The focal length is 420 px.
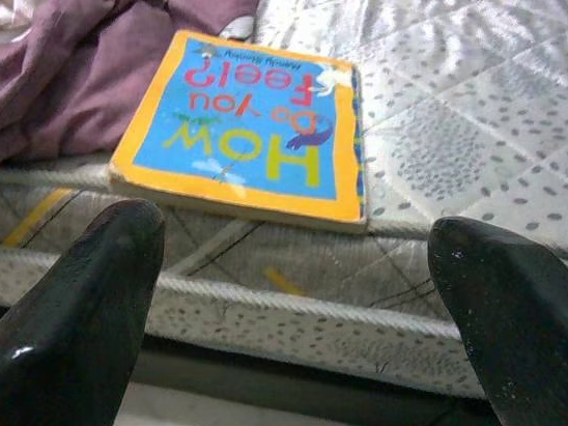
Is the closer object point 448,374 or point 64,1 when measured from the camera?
point 64,1

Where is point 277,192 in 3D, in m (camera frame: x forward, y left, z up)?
(0.273, 0.005, 0.013)

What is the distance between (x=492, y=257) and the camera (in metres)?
0.077

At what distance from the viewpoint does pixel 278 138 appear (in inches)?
12.02

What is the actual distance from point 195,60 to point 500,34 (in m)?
0.301

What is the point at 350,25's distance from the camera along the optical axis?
17.22 inches

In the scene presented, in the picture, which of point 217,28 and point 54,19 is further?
point 217,28

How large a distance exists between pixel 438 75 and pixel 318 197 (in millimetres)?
191

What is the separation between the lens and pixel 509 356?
0.237ft

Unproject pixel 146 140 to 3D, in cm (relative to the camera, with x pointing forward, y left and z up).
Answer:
(28.1, 9.3, 4.9)

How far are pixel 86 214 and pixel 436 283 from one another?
0.277 meters

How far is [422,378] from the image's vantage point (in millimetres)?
378

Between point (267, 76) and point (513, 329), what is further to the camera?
point (267, 76)

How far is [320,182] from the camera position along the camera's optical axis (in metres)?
0.285

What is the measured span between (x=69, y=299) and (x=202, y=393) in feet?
1.857

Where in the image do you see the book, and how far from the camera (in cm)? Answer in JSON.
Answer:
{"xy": [248, 128], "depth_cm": 30.7}

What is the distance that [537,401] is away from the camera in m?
0.066

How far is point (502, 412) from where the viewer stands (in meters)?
0.075
